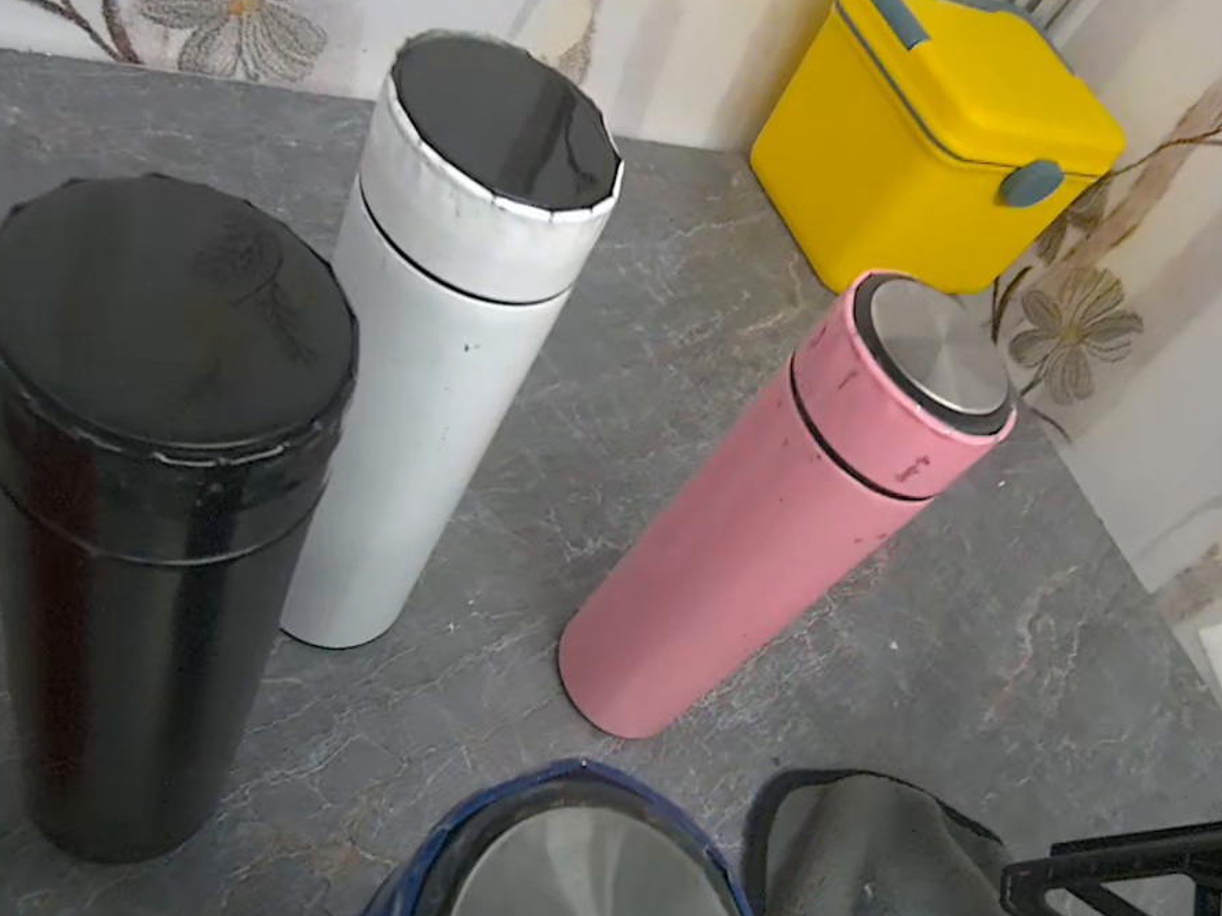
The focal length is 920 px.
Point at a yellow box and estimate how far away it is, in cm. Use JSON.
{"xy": [934, 135], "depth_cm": 59.8}
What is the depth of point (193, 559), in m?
0.17
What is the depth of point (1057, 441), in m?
0.81
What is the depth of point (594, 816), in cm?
13.8
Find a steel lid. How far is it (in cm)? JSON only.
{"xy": [926, 335], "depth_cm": 27.3}
